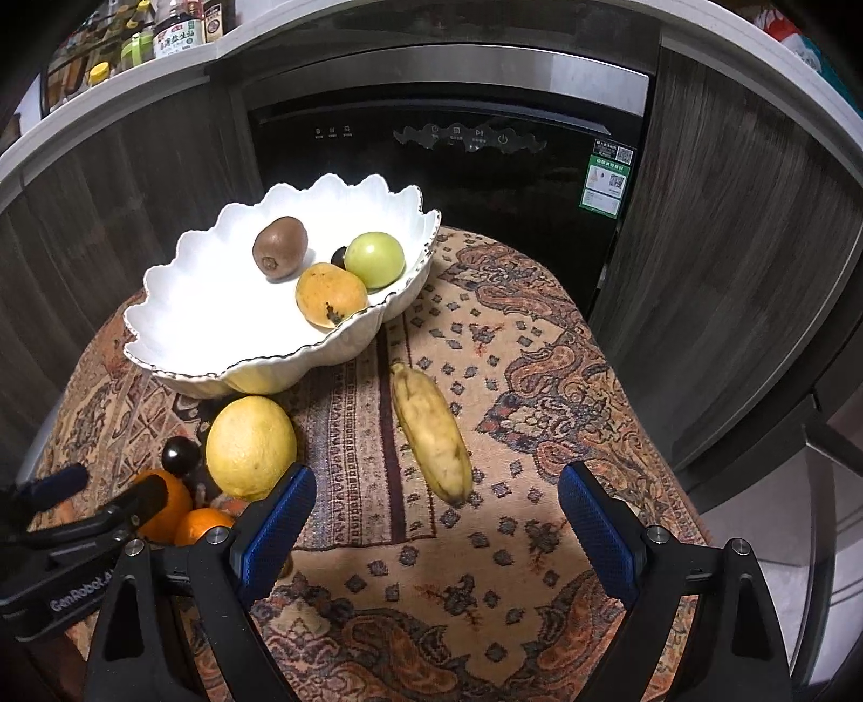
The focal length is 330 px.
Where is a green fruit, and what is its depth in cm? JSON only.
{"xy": [372, 257], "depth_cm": 24.5}
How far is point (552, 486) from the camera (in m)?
0.174
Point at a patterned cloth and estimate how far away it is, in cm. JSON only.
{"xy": [405, 595], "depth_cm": 14.0}
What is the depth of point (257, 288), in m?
0.290
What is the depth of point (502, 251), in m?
0.328
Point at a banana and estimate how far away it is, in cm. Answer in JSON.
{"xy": [426, 420], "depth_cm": 18.0}
